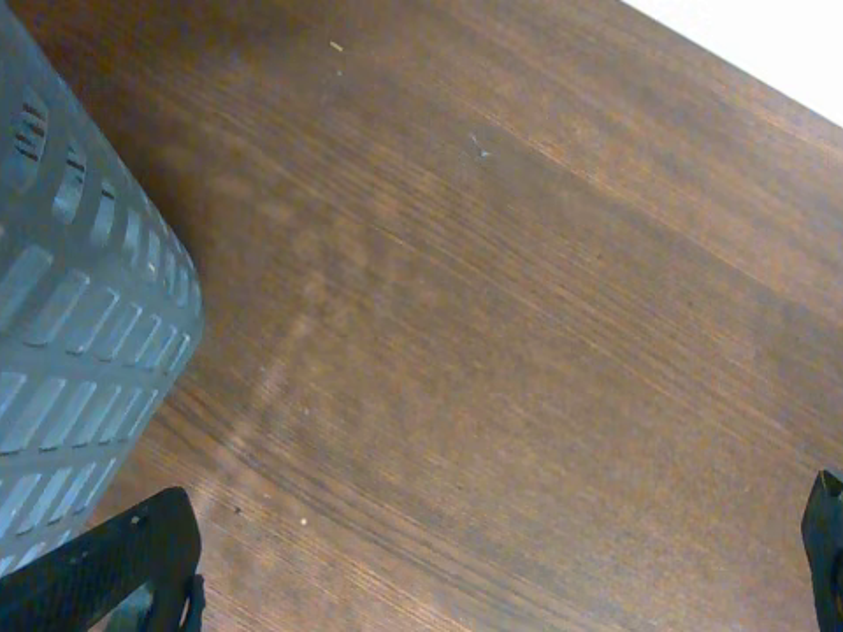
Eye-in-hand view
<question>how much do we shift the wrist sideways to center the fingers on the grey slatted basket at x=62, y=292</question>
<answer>left 13.4 centimetres</answer>
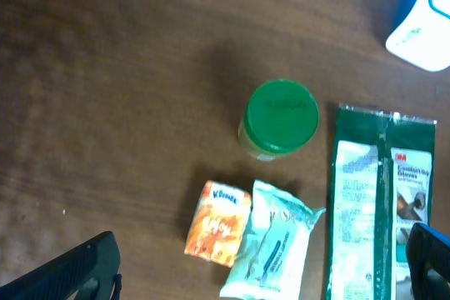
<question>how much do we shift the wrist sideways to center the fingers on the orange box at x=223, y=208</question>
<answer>left 3.3 centimetres</answer>
